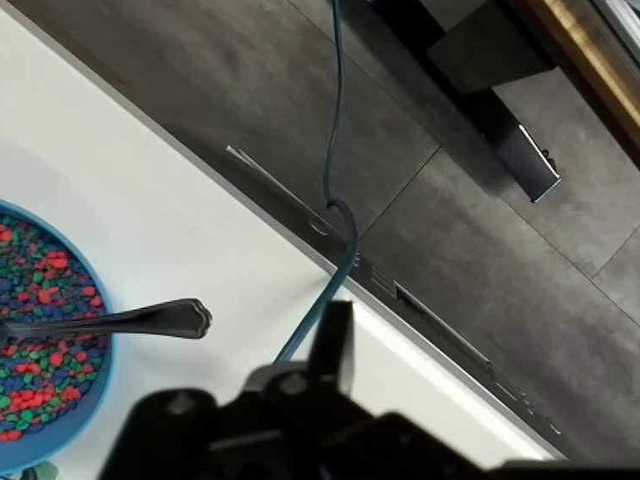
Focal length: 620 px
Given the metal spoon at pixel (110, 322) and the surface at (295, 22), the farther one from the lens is the surface at (295, 22).
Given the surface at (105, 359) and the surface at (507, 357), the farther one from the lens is the surface at (507, 357).
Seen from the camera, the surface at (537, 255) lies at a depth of one hundred thirty-four centimetres.
